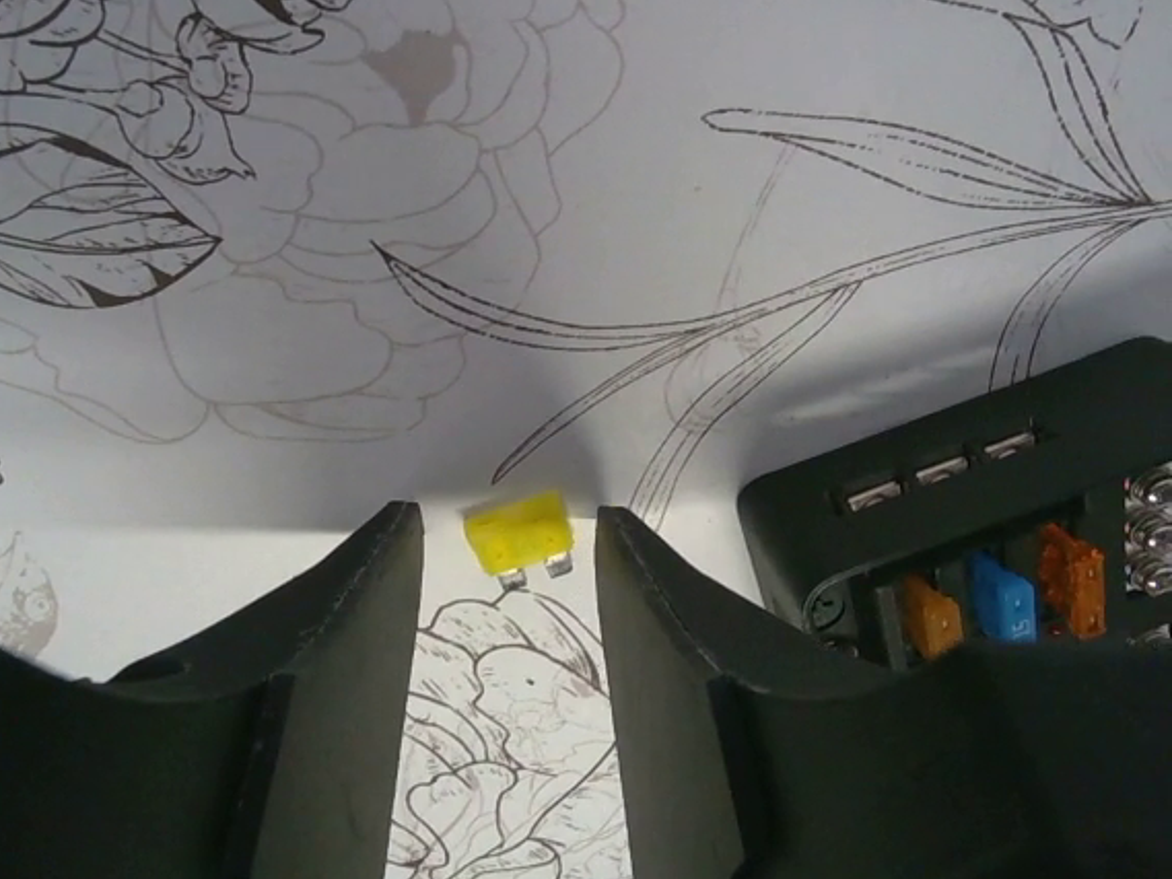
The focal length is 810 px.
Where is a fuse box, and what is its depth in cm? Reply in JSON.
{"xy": [1004, 517], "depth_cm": 12.8}
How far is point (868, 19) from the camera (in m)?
0.12
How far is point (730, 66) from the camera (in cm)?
12.3
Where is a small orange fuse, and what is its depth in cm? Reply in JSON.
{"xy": [1070, 563], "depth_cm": 13.5}
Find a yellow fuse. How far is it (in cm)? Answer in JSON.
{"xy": [520, 534], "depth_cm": 15.4}
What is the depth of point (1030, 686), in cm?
3.3
